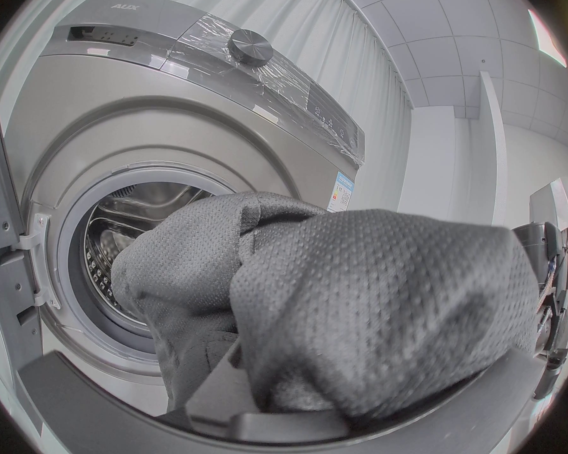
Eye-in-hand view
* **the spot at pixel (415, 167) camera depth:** 1972 millimetres
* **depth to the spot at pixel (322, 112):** 228 millimetres
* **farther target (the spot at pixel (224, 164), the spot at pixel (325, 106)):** the spot at pixel (325, 106)
